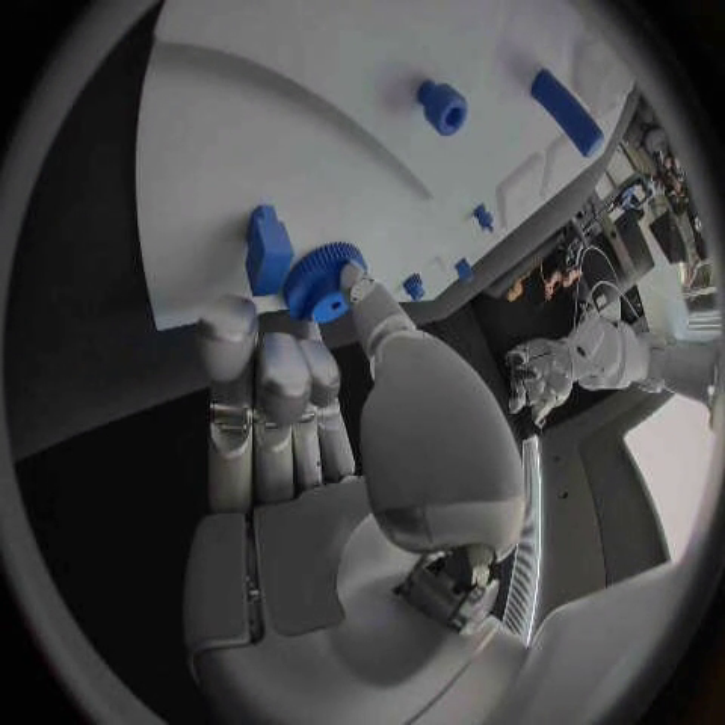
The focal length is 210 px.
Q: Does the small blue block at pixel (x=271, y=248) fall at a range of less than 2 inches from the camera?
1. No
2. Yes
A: 1.
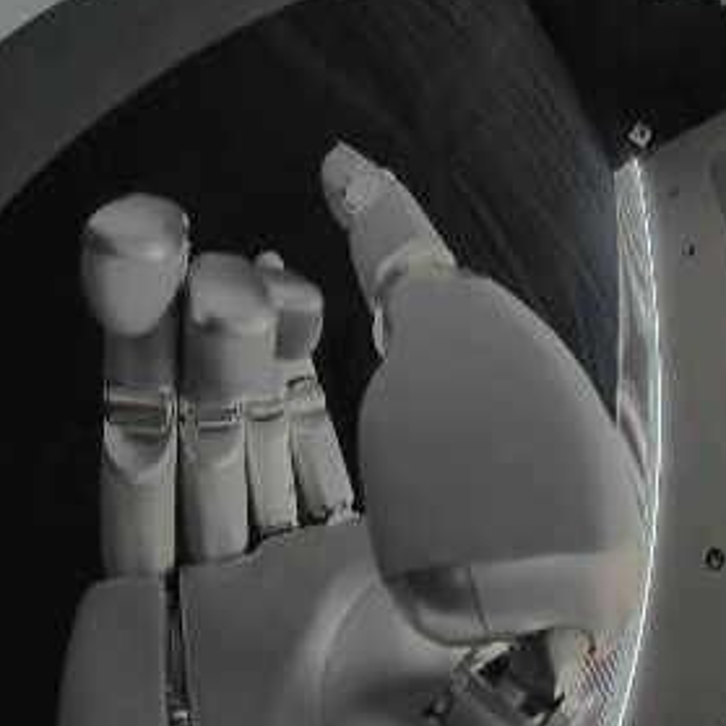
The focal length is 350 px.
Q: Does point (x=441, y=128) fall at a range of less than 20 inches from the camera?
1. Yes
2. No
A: 2.
